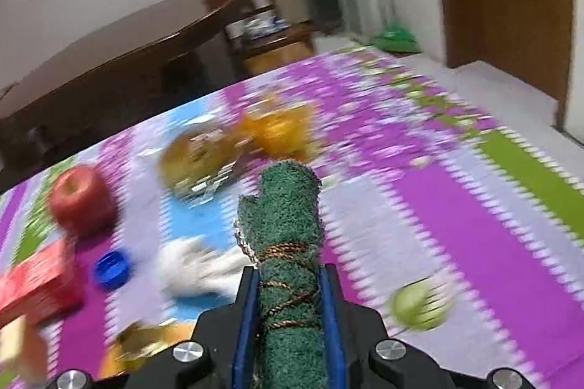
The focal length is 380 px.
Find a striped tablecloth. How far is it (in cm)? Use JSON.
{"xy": [444, 212], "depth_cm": 28.2}
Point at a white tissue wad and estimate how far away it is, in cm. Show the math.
Location: (195, 268)
Endpoints: (202, 294), (204, 243)
Size in the image = sqrt((204 - 202)^2 + (294 - 243)^2) = 51 px
Real size: about 3.7 cm
Distance = focal length * real size / size in the image = 380 * 3.7 / 51 = 27.6 cm
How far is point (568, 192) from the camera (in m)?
0.257
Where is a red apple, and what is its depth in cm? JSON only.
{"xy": [81, 200], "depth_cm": 35.1}
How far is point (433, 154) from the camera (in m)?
0.339
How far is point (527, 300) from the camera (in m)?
0.203
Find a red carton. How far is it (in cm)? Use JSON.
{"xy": [30, 293], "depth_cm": 27.5}
